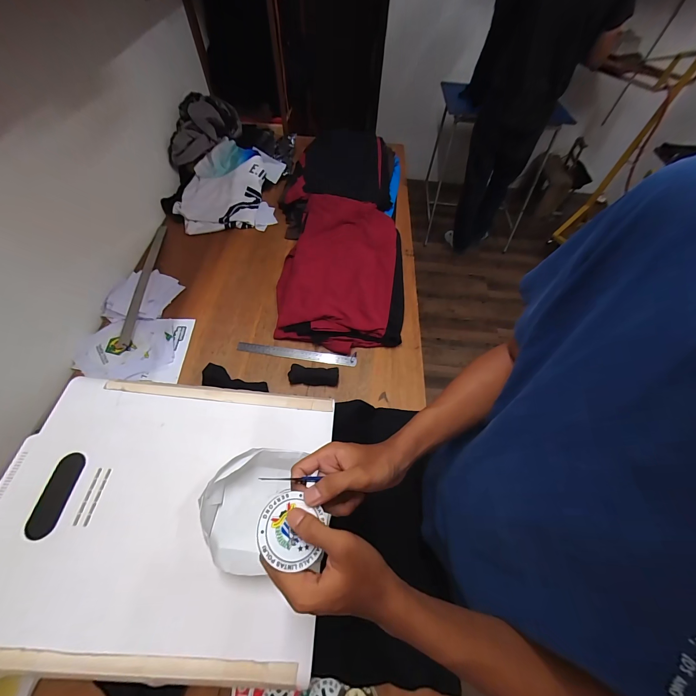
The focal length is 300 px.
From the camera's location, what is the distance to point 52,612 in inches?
16.04

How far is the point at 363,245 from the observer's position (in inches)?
40.39

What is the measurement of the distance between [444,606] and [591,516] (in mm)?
169

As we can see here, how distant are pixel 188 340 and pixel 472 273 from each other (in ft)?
6.50

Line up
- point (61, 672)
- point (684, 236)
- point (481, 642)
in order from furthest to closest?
1. point (61, 672)
2. point (481, 642)
3. point (684, 236)

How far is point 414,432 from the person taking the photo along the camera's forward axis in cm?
38.3

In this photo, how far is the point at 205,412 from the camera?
0.56 metres

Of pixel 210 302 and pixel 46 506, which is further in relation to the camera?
pixel 210 302

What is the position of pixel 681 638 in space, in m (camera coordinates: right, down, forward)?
(0.205, 0.178, 0.187)

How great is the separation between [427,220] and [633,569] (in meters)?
2.64

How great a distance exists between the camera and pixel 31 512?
18.25 inches

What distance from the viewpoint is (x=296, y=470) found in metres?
0.34

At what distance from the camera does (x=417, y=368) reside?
83.4cm

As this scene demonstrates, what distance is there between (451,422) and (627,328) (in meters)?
0.22

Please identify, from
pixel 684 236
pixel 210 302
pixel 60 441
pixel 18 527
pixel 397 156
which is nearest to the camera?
pixel 684 236

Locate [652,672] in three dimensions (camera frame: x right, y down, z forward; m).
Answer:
(0.196, 0.209, 0.196)

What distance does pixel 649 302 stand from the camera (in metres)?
0.22

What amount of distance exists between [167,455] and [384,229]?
0.93m

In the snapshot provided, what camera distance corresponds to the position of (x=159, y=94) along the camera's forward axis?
3.351 feet

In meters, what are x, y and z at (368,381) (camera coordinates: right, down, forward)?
(0.054, 0.090, 0.803)

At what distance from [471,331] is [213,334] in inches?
62.50

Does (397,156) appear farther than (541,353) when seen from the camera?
Yes

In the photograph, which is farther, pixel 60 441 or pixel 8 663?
pixel 60 441
